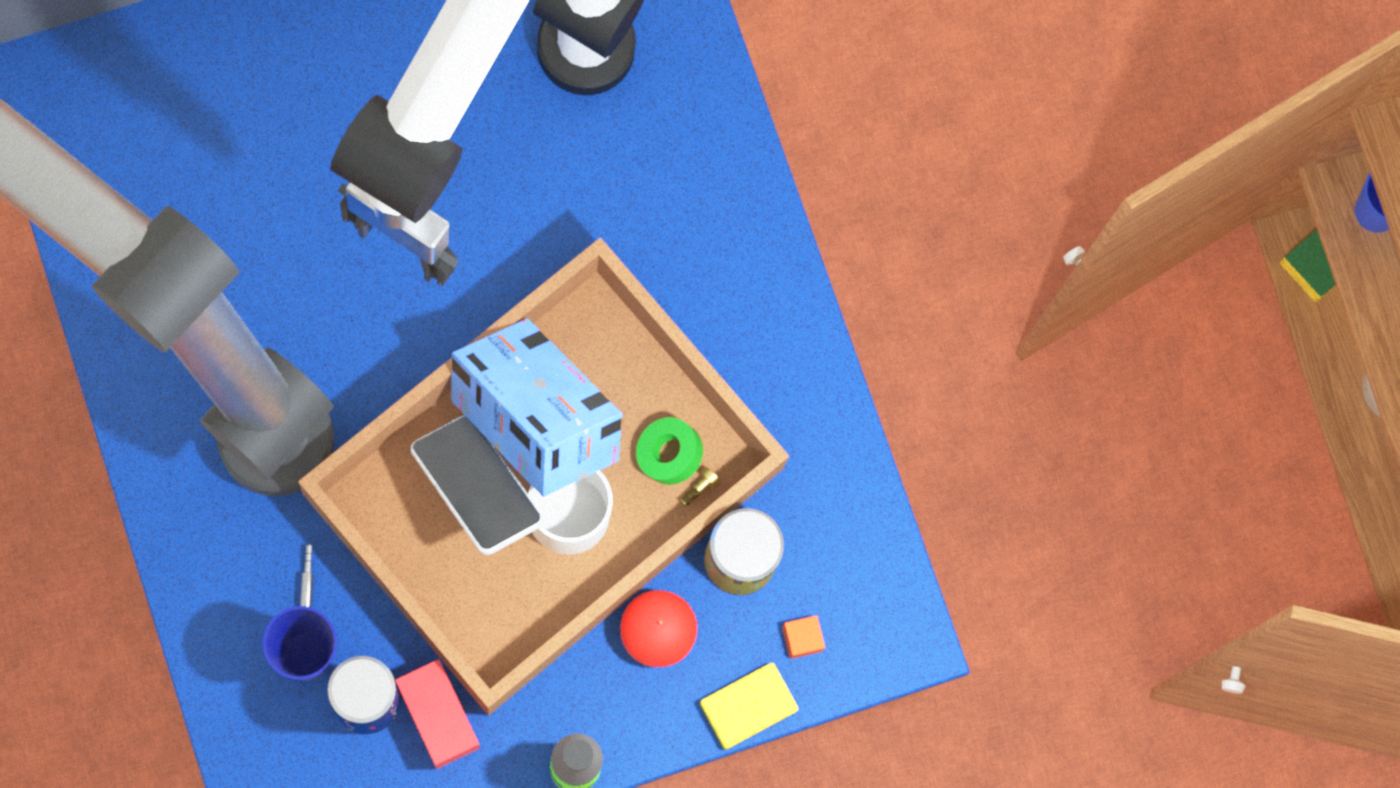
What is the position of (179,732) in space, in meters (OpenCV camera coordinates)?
(-0.661, 0.430, 4.052)

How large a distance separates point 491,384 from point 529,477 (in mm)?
101

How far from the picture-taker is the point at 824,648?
327.5cm

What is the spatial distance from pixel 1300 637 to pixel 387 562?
100.0cm

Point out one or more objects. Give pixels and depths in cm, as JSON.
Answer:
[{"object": "block", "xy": [437, 714], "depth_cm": 321.7}, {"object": "can", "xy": [743, 552], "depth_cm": 320.7}]

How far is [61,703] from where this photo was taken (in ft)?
13.290

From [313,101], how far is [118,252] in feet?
1.897

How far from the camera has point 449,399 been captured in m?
3.331

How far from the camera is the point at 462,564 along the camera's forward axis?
3296 millimetres

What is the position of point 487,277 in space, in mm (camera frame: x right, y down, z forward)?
(-224, -123, 3363)

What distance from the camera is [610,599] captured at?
322.5cm

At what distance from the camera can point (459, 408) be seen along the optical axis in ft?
10.755

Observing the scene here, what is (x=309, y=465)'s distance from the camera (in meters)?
3.275

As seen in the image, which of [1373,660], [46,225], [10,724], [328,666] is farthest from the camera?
[10,724]

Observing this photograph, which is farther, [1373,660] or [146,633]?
[146,633]

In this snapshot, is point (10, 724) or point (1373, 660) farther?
point (10, 724)

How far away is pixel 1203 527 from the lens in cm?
418.5

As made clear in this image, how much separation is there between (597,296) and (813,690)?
1.548 feet
